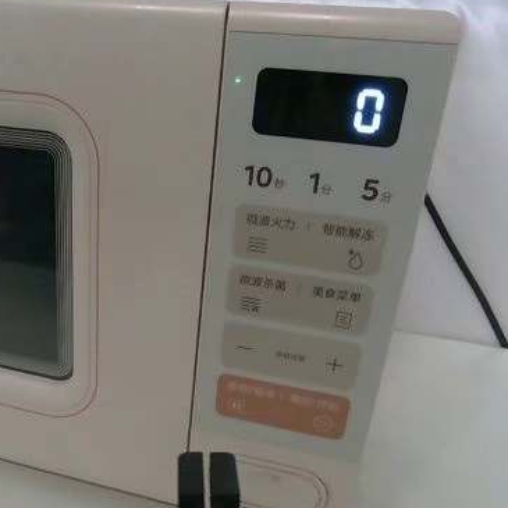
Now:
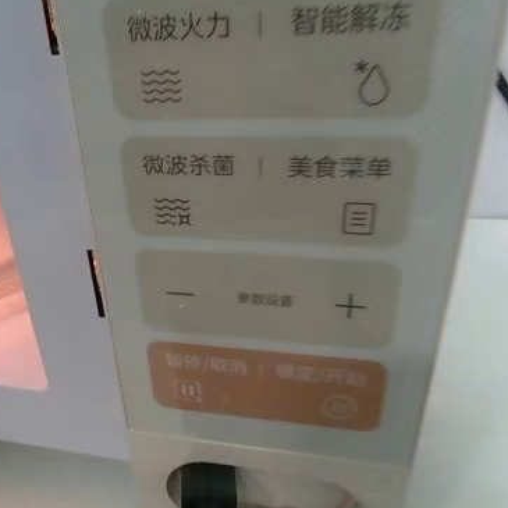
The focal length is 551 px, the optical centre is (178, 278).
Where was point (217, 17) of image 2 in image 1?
[289, 220]
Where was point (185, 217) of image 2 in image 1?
[256, 308]
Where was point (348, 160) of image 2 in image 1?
[341, 292]
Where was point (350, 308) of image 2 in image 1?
[334, 365]
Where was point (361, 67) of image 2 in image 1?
[351, 252]
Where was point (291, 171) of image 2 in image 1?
[313, 293]
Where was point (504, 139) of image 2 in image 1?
[448, 279]
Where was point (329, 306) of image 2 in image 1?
[323, 363]
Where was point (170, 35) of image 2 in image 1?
[266, 224]
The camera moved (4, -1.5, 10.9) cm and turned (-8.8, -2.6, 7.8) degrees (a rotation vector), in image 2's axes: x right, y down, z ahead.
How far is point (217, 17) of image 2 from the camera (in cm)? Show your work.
Same point in image 1: (289, 220)
Lens distortion: small
Without the rotation = (289, 220) rotated by (8.8, 2.6, -7.8) degrees = (304, 114)
Disparity in y = 114 − 17 = 97 px
Pixels from centre = 114 − 278 = -164 px
Depth = (focal length × move down − pixels from centre × move ahead) / disparity = (551 × (-1.5) − (-164) × 10.9) / 97 = (-826.5 − (-1787.6)) / 97 = 961.1 / 97 = 9.9 cm
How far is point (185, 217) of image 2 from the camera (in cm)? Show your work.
Same point in image 1: (256, 308)
Lens distortion: small
Without the rotation = (256, 308) rotated by (8.8, 2.6, -7.8) degrees = (280, 211)
Disparity in x = 280 − 185 = 95 px
Pixels from centre = 280 − 178 = 102 px
Depth = (focal length × move right − pixels from centre × move ahead) / disparity = (551 × 4 − 102 × 10.9) / 95 = (2204 − 1111.8) / 95 = 1092.2 / 95 = 11.5 cm
